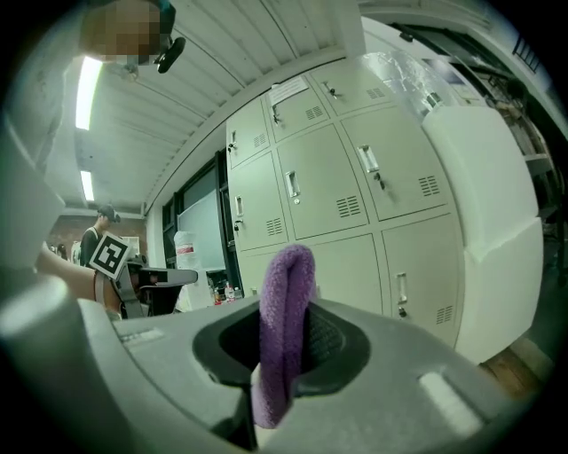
distance between the point at (187, 159) and the point at (245, 244) (mm): 2285
the point at (296, 113) observed depth (mm): 522
Euclidean distance the point at (323, 212) to the point at (244, 219) (mm): 367
the point at (296, 113) ↔ the point at (189, 317) distance (mm): 754
the point at (244, 219) vs the point at (202, 289) nearer camera: point at (244, 219)
closest between the point at (323, 212) and the point at (187, 159): point at (323, 212)
